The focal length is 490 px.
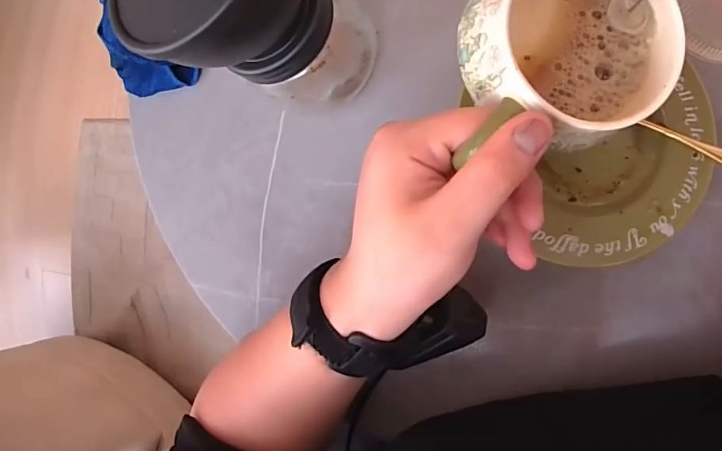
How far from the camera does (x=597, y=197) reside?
27.8cm

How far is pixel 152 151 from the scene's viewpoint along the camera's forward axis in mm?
397

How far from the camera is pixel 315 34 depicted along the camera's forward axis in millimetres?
249

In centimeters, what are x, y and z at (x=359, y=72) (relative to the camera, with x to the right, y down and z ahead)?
(-0.4, -10.6, 33.2)

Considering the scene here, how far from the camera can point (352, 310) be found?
22.2cm

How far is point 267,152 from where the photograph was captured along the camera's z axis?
0.356 meters

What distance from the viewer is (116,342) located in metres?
1.249

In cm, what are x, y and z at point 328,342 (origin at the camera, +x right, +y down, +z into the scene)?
(-1.7, 5.6, 23.2)

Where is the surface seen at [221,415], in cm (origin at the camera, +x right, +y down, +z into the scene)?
(-9.7, 12.0, 29.0)

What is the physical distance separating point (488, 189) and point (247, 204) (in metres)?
0.235

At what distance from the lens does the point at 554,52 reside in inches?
8.22

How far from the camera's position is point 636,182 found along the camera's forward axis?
267 millimetres

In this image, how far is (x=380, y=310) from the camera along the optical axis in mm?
215

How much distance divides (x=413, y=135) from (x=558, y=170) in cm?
13.9
